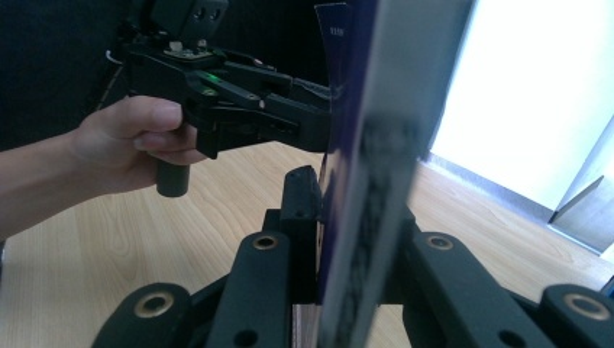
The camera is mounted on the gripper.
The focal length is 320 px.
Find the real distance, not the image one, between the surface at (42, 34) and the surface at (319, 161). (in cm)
90.4 centimeters
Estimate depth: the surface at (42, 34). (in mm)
875 millimeters
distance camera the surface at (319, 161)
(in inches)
22.1 inches
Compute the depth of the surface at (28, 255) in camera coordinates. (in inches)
12.6 inches
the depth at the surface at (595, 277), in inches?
14.5 inches
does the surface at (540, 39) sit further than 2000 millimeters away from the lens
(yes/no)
no
